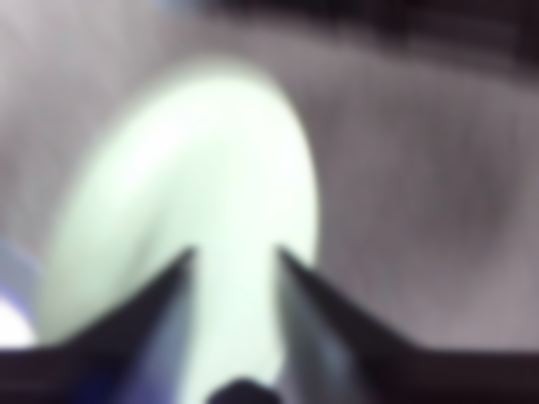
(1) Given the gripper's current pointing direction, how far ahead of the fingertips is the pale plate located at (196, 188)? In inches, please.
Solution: 6.2 inches
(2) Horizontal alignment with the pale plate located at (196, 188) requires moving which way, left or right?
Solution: left
